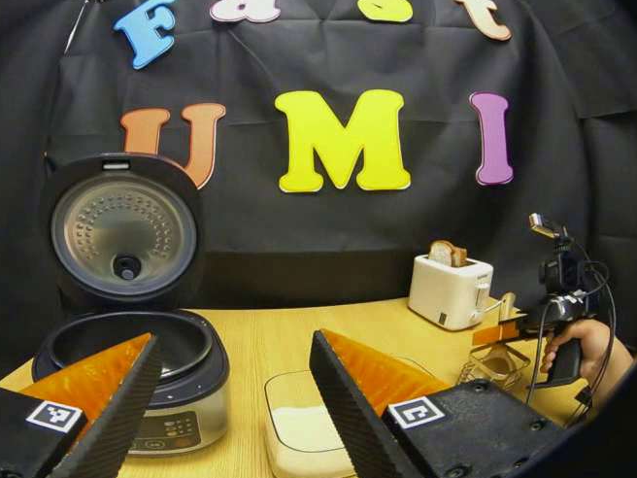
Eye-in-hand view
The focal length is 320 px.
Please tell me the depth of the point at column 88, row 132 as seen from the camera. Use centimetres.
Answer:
62.8 cm
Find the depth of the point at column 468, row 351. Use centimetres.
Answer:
48.7 cm
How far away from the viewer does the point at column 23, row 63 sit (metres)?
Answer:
0.435 m
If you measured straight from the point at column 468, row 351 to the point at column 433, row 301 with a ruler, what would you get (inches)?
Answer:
6.5 in
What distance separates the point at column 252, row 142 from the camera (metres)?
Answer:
0.682 m
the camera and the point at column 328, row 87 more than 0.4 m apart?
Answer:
Yep
